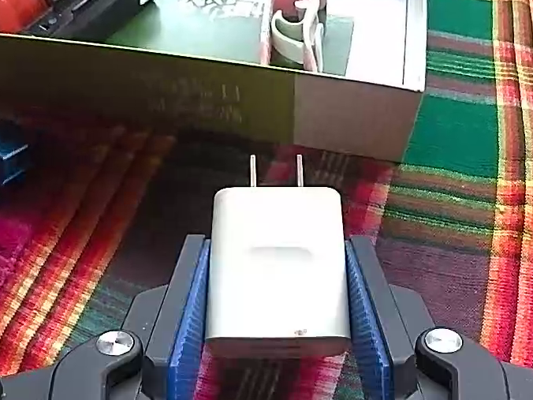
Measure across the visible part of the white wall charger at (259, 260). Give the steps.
True span: about 3.1 cm
Opposite edges: (210, 263), (345, 256)
Apparent span = sqrt((345 - 210)^2 + (263 - 256)^2) = 135 px
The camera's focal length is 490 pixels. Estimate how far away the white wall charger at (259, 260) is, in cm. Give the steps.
Depth = focal length * true span / apparent span = 490 * 3.1 / 135 = 11.3 cm
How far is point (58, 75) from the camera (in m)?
0.165
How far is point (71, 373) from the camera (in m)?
0.068
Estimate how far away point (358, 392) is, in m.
0.113
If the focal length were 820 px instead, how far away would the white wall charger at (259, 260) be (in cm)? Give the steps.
Depth = focal length * true span / apparent span = 820 * 3.1 / 135 = 18.8 cm
